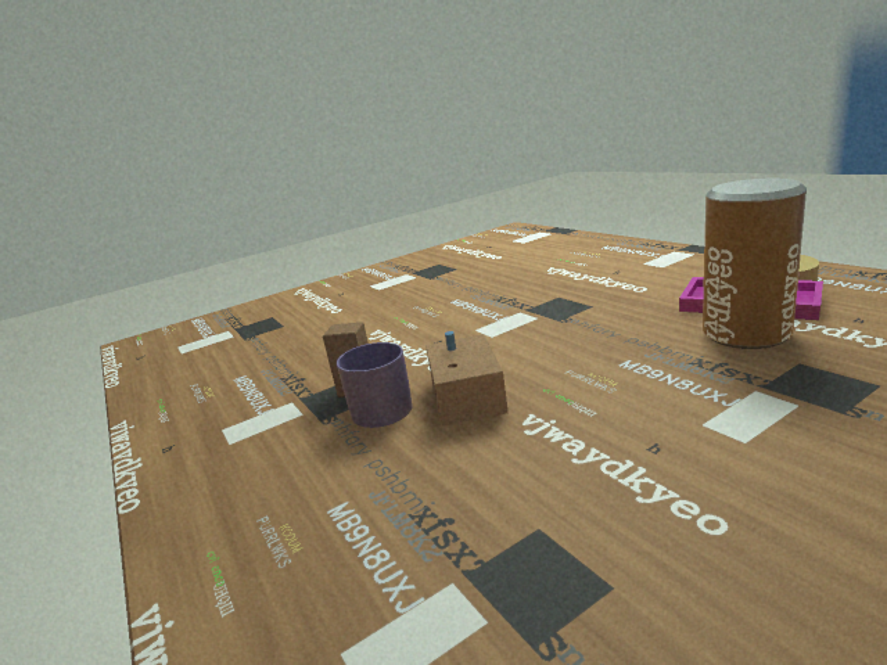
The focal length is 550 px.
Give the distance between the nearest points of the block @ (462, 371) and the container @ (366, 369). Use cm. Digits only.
1.8
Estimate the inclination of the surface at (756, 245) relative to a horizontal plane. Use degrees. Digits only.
90
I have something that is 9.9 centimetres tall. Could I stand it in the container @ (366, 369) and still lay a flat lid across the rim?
No
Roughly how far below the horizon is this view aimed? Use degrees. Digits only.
22
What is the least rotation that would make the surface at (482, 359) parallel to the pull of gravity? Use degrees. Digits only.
90
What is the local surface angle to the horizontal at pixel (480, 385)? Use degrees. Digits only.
90
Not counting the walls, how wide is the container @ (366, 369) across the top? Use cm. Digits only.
4.8
